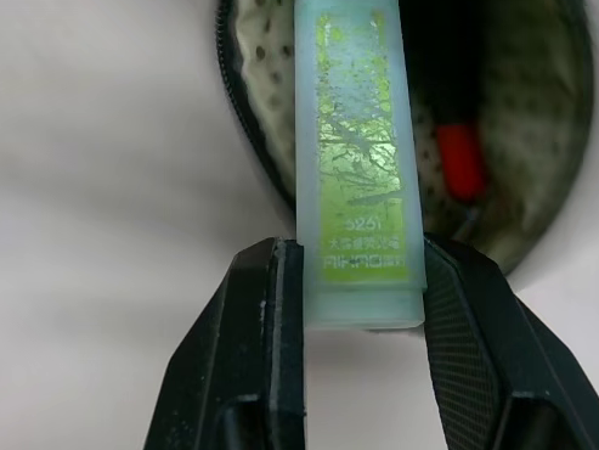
| dist the surface at (265, 260) to the surface at (310, 7) | 5 centimetres |
| the surface at (326, 114) distance from lens | 9 centimetres |
| farther one between the surface at (431, 144) and the surface at (491, 314) | the surface at (431, 144) |
| camera depth of the surface at (20, 46) | 13 centimetres |
